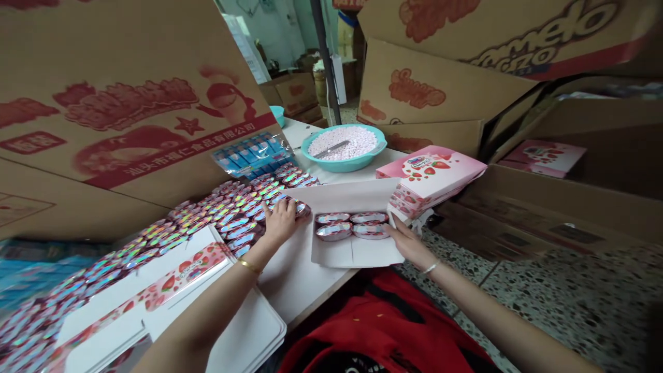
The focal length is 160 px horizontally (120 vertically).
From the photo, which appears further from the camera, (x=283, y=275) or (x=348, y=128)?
(x=348, y=128)

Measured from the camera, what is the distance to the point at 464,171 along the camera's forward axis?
35.4cm

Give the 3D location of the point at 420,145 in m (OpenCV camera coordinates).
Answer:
(0.314, -0.189, 0.558)

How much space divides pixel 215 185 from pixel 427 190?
0.778m

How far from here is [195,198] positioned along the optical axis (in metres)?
0.700

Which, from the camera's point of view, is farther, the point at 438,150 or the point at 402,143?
the point at 402,143

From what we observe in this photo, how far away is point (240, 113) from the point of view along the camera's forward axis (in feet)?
1.620

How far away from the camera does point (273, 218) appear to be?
41.4cm

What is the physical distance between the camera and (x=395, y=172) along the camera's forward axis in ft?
1.267

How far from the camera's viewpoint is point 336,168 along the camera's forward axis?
0.566 meters

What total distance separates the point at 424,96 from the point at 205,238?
75.8cm

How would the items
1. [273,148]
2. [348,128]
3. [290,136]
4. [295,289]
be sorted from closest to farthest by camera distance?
1. [295,289]
2. [273,148]
3. [348,128]
4. [290,136]

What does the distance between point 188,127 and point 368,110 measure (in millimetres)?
574

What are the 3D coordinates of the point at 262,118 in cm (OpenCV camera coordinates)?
(-22.5, -30.2, 54.4)

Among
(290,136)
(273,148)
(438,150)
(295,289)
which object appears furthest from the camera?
(290,136)

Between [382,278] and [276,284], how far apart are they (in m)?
0.267

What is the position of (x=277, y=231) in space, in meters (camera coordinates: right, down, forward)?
(-0.119, 0.137, 0.375)

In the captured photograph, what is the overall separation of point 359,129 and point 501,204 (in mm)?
575

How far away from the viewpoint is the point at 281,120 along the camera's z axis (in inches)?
35.61

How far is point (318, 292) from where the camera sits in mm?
357

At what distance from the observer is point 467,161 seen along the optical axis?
0.370 metres

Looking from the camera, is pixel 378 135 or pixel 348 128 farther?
pixel 348 128

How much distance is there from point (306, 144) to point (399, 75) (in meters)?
0.389
